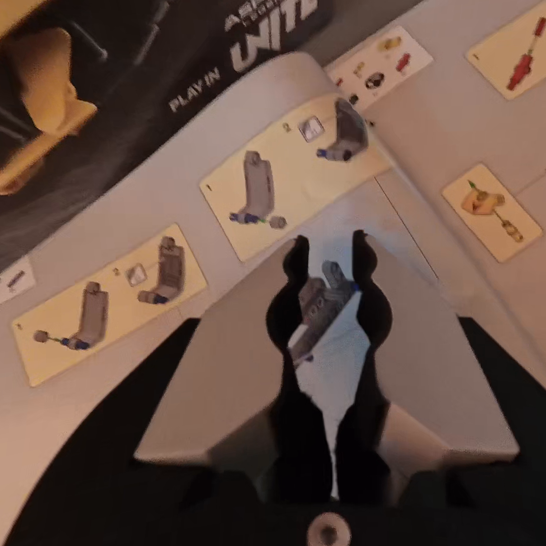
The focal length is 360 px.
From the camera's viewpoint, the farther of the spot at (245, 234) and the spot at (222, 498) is the spot at (245, 234).
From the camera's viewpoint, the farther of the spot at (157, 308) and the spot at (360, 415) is the spot at (157, 308).
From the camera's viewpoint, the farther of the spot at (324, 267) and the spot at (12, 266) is the spot at (12, 266).
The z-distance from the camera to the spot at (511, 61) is 16.6 centimeters.
